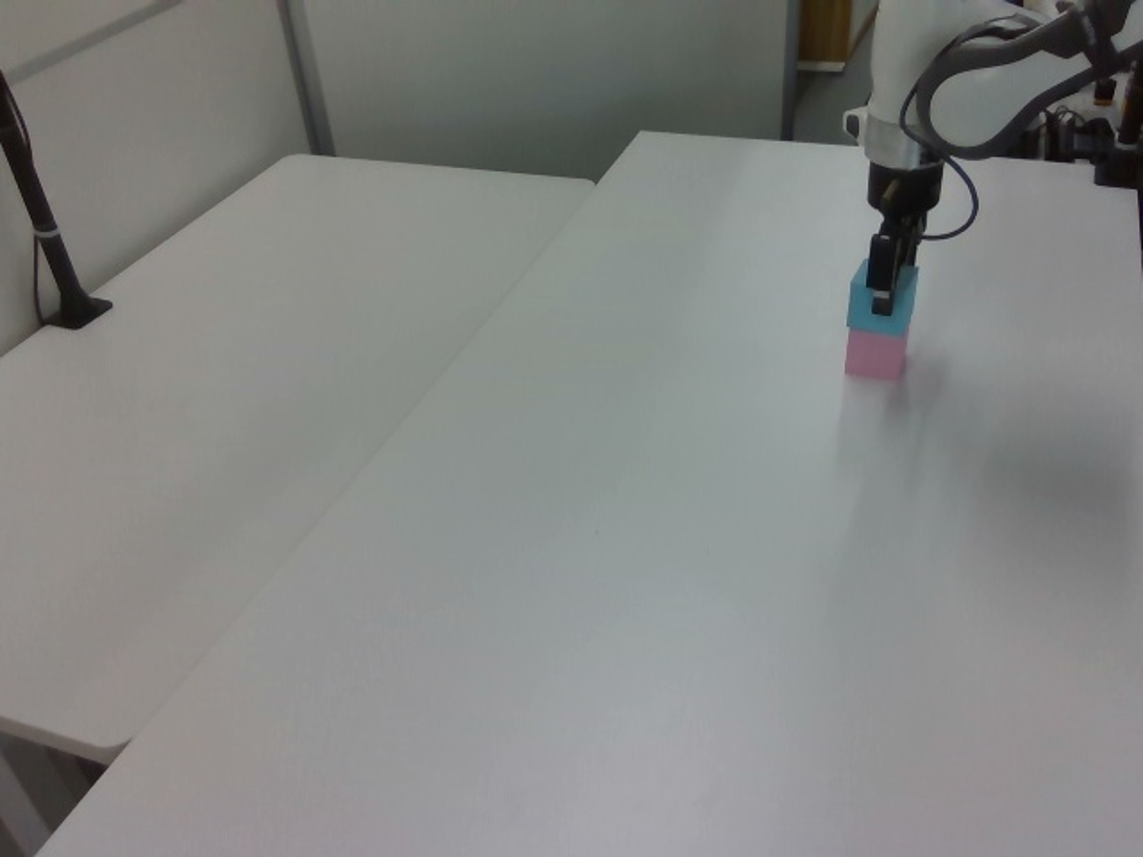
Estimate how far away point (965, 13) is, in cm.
101.6
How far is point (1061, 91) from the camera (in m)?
0.92
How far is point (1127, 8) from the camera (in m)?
0.87
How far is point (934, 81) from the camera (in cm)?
96.8
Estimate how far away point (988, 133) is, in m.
0.96
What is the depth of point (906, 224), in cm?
116.4
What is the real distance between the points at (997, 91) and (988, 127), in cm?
3.1
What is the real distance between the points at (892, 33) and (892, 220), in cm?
19.7
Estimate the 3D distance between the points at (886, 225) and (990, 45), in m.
0.24
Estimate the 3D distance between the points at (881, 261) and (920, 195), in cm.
7.7
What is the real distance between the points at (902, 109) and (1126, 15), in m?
0.24
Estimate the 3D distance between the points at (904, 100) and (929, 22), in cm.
7.8
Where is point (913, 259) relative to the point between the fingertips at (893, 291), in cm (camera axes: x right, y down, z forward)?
2.7, -3.9, 1.3
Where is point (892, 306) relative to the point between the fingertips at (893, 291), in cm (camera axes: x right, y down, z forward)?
-1.5, 2.1, -4.5
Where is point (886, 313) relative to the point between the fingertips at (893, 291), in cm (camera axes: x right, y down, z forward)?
-2.0, 2.9, -4.3
